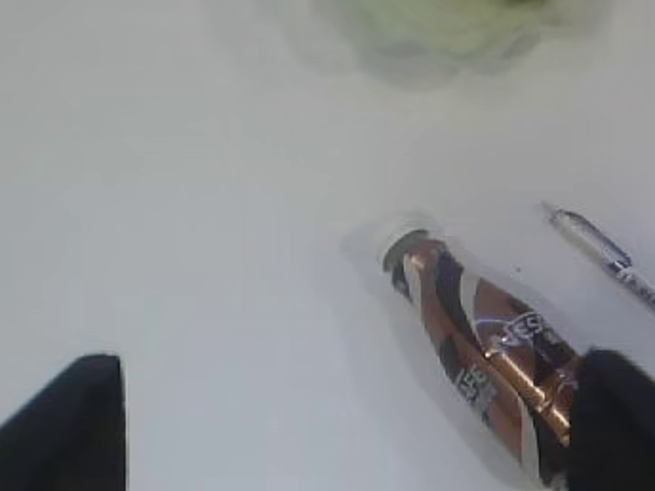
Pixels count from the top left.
Q1. Camera distance of point x=19, y=141?
A1. About 62.0 centimeters.

Q2. Camera distance of point x=4, y=206?
A2. About 59.8 centimeters.

Q3. Camera distance of point x=124, y=0?
A3. About 66.7 centimeters.

Q4. Camera distance of point x=646, y=33?
A4. About 60.6 centimeters.

Q5. Camera distance of point x=648, y=259?
A5. About 53.6 centimeters.

